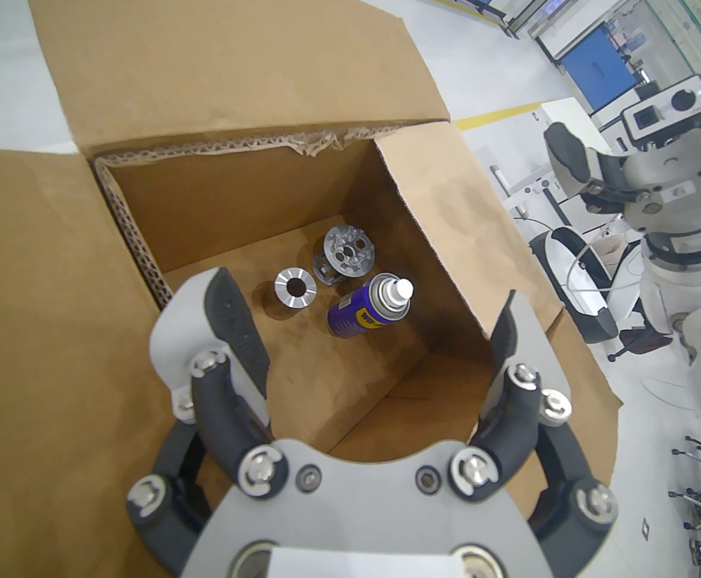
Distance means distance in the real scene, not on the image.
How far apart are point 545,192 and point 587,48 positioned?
566.2cm

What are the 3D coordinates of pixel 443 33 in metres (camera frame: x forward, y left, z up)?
(2.605, -0.919, 2.581)

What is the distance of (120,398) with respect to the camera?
0.11 metres

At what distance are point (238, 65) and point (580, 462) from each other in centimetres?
23.8

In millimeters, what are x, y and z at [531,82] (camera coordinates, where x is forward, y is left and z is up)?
(3697, -2611, 3002)

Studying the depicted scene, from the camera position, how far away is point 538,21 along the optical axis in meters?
4.82

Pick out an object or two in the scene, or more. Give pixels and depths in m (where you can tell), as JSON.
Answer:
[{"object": "grey flanged hub", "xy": [348, 250], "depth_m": 0.302}, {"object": "blue spray can", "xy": [366, 313], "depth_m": 0.249}, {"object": "silver ring", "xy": [296, 288]}]

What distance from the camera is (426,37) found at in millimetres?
2364

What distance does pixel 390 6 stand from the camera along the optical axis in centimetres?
220.3

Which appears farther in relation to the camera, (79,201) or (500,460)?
(79,201)

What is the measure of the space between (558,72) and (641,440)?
6747 millimetres

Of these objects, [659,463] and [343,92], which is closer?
[343,92]

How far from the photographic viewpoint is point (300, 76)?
185mm

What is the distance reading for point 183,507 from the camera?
2.67 inches

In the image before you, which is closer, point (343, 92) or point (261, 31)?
point (261, 31)

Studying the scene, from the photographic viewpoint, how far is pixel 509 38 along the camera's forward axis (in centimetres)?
402.0

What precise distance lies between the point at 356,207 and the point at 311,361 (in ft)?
0.63

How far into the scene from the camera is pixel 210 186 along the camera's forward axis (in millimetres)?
182
